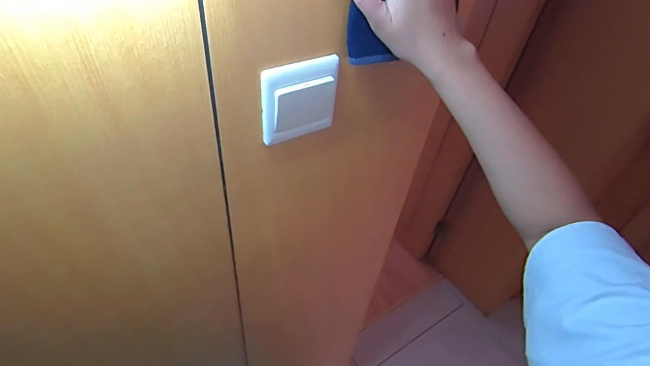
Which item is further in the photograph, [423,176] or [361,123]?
[423,176]

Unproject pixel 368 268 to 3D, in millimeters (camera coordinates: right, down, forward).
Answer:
(87, 174, 773)

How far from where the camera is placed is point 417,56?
0.366 metres

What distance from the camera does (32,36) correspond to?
0.241 metres

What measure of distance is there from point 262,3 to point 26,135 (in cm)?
20.4

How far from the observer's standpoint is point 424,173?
5.275 feet

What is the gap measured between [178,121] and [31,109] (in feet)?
0.342

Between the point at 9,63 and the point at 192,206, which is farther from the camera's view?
the point at 192,206

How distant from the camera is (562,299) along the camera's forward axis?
1.112 feet

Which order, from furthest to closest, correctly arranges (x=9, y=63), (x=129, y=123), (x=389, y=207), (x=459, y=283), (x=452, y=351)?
(x=459, y=283) > (x=452, y=351) > (x=389, y=207) > (x=129, y=123) > (x=9, y=63)

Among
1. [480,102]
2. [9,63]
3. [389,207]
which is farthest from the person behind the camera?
[389,207]

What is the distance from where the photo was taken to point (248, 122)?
38.3 centimetres

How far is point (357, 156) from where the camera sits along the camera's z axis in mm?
549

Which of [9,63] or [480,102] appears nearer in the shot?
[9,63]

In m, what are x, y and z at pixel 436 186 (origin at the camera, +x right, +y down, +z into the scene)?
(0.474, 0.014, 1.611)

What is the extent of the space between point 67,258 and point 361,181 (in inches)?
15.48

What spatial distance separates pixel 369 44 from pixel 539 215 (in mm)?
250

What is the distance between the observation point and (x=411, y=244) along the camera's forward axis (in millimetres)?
1825

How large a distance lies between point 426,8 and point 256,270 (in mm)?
414

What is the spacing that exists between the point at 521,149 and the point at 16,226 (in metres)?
0.462

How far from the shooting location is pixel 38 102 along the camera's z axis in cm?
26.7

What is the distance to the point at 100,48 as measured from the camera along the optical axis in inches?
10.53

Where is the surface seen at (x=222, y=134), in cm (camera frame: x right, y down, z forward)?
(-10.1, -4.8, 37.5)
